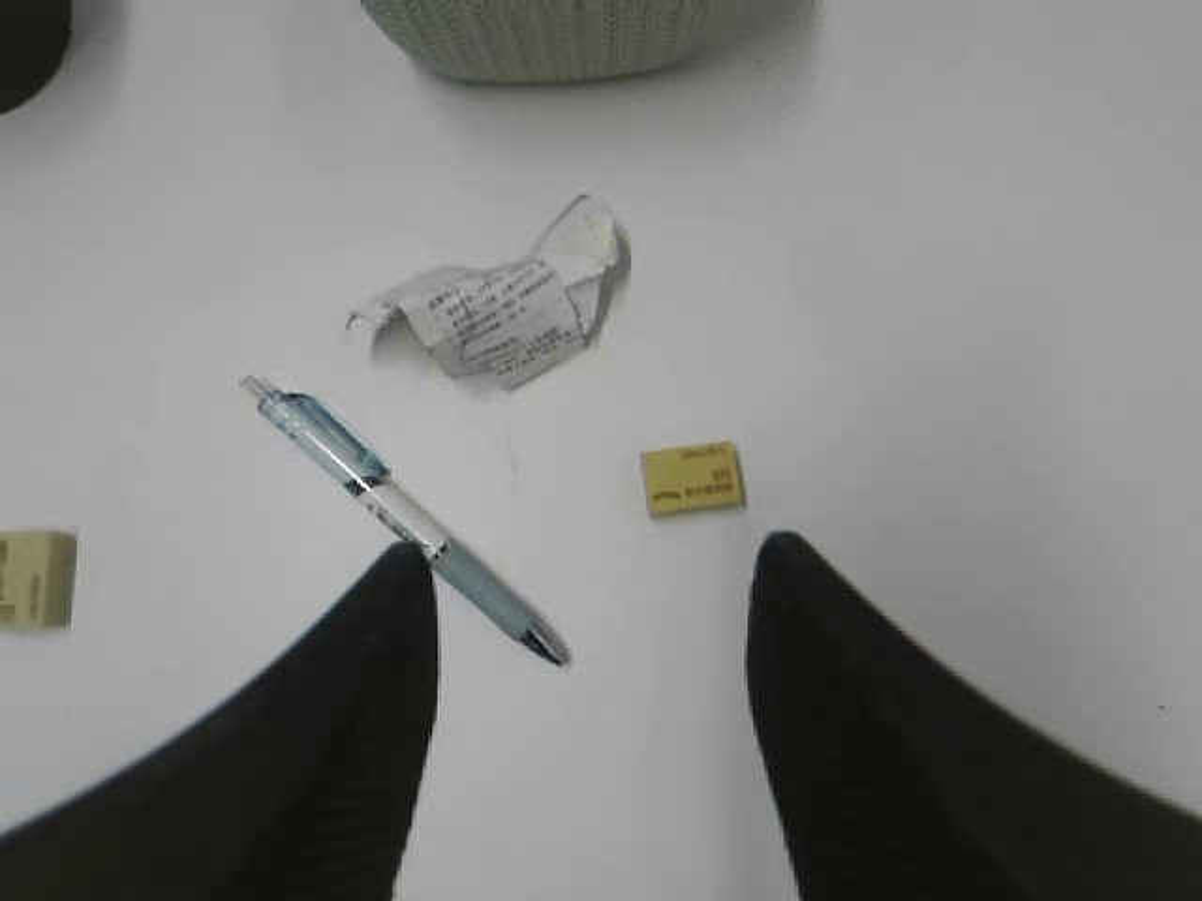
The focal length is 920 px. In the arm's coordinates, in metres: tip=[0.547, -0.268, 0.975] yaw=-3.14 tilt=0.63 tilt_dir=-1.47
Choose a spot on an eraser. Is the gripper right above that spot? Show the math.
Eraser: pixel (693, 479)
Spot straight below the gripper: (626, 605)
Error right in the image ~ 0.024 m
Error up in the image ~ 0.041 m
Image right, in the arm's axes = (cos(yaw), sin(yaw)) = (cos(-3.14), sin(-3.14)) = (-1.000, -0.002)
Image up, in the arm's axes = (-sin(yaw), cos(yaw)) = (0.002, -1.000)
Move = error right * image right + error up * image up = 0.024 * (-1.000, -0.002) + 0.041 * (0.002, -1.000) = (-0.024, -0.041) m
New position = tip + move = (0.547, -0.268) + (-0.024, -0.041) = (0.523, -0.309) m
Distance to move = sqrt((-0.024)**2 + (-0.041)**2) = 0.048 m
Lined up (within 0.02 m)? 0.048 >= 0.02, so no
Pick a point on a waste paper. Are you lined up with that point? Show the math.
Waste paper: pixel (493, 310)
Spot straight below the gripper: (626, 605)
Error right in the image ~ -0.041 m
Error up in the image ~ 0.093 m
Image right, in the arm's axes = (cos(yaw), sin(yaw)) = (cos(-3.14), sin(-3.14)) = (-1.000, -0.002)
Image up, in the arm's axes = (-sin(yaw), cos(yaw)) = (0.002, -1.000)
Move = error right * image right + error up * image up = -0.041 * (-1.000, -0.002) + 0.093 * (0.002, -1.000) = (0.041, -0.093) m
New position = tip + move = (0.547, -0.268) + (0.041, -0.093) = (0.588, -0.361) m
Distance to move = sqrt(0.041**2 + (-0.093)**2) = 0.102 m
Lined up (within 0.02 m)? 0.102 >= 0.02, so no
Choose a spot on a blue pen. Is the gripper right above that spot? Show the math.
Blue pen: pixel (404, 524)
Spot straight below the gripper: (626, 605)
Error right in the image ~ -0.074 m
Error up in the image ~ 0.027 m
Image right, in the arm's axes = (cos(yaw), sin(yaw)) = (cos(-3.14), sin(-3.14)) = (-1.000, -0.002)
Image up, in the arm's axes = (-sin(yaw), cos(yaw)) = (0.002, -1.000)
Move = error right * image right + error up * image up = -0.074 * (-1.000, -0.002) + 0.027 * (0.002, -1.000) = (0.074, -0.027) m
New position = tip + move = (0.547, -0.268) + (0.074, -0.027) = (0.621, -0.295) m
Distance to move = sqrt(0.074**2 + (-0.027)**2) = 0.079 m
Lined up (within 0.02 m)? 0.079 >= 0.02, so no
